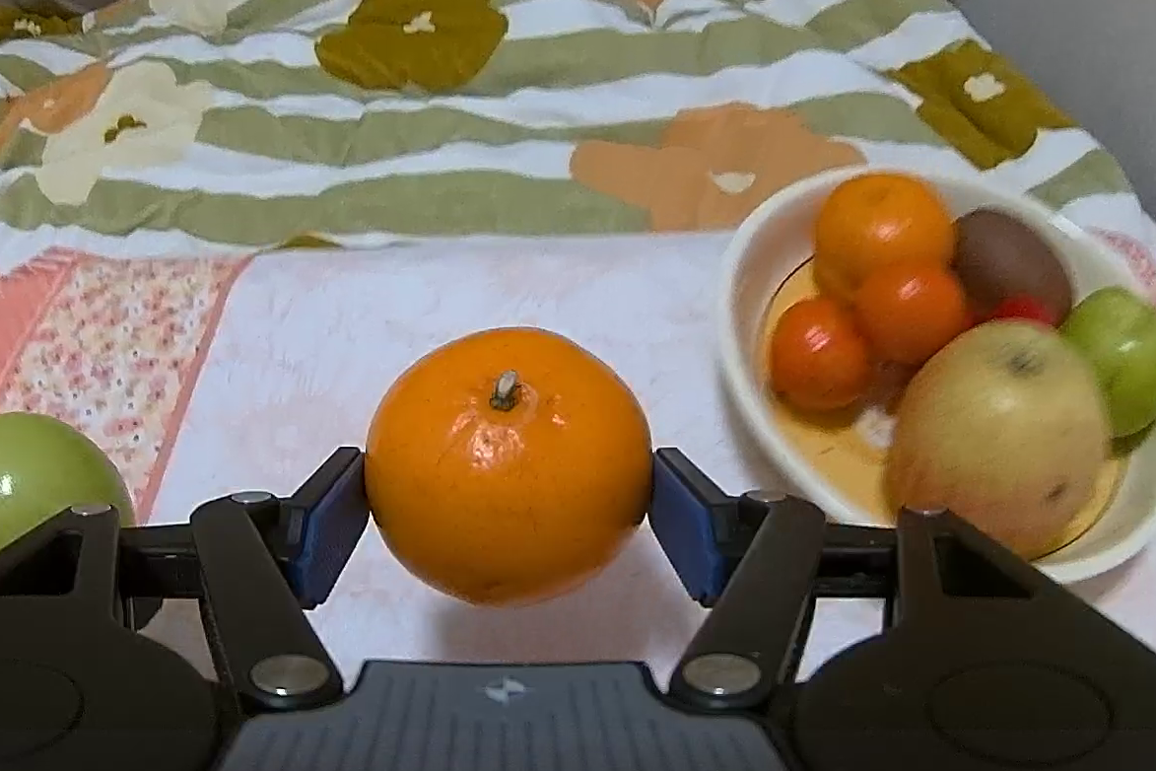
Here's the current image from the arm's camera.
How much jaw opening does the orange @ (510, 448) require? About 5 cm
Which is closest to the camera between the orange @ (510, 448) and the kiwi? The orange
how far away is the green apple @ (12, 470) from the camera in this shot About 14 cm
